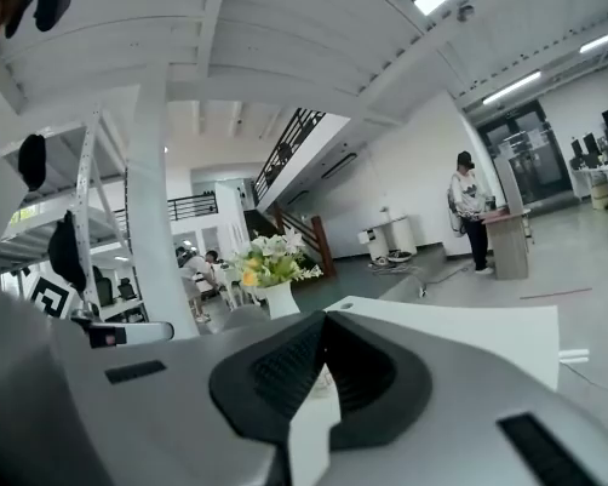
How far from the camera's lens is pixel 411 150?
2750 mm

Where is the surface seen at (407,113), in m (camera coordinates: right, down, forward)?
(1.867, -2.382, 2.545)

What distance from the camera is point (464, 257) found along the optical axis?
241.6cm

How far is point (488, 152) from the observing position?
281.8 centimetres

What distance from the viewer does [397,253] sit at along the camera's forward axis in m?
3.064

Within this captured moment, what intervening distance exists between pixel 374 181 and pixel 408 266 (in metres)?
2.033

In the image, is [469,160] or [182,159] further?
[182,159]

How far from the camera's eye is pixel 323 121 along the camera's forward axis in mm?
2772

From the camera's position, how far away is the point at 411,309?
1.748 ft

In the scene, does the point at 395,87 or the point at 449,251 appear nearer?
the point at 395,87

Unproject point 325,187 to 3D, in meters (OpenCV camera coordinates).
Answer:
(0.592, -1.593, 5.036)

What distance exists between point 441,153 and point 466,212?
124.1cm

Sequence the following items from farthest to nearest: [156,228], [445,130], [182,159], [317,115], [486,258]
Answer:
[182,159], [317,115], [445,130], [486,258], [156,228]

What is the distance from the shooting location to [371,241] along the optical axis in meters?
3.584

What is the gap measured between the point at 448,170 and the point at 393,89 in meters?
1.584

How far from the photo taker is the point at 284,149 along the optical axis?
475.9 cm

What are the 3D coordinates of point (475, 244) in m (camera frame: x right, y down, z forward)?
(2.239, 0.071, 1.813)

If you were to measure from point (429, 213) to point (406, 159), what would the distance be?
112.1 centimetres

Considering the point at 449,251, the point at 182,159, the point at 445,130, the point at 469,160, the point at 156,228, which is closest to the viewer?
the point at 156,228

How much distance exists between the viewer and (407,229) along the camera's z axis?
3.049 m

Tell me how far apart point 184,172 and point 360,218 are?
233.73 inches

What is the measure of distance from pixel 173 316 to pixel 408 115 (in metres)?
4.144

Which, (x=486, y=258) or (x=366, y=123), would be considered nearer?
(x=486, y=258)
